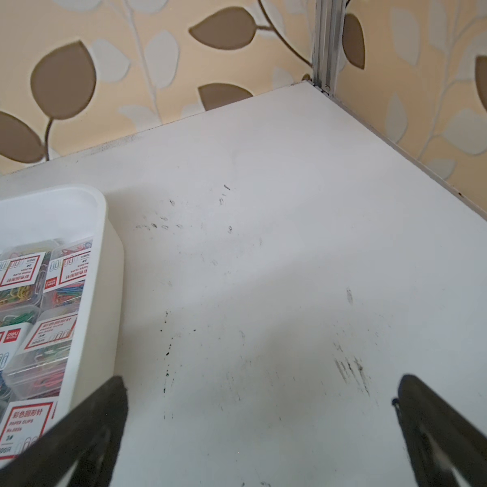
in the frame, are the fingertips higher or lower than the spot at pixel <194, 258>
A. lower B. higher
A

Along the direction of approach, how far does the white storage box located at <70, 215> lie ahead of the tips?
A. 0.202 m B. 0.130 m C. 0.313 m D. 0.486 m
A

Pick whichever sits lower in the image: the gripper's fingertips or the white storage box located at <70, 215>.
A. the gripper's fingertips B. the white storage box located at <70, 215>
A

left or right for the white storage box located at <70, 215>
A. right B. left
B

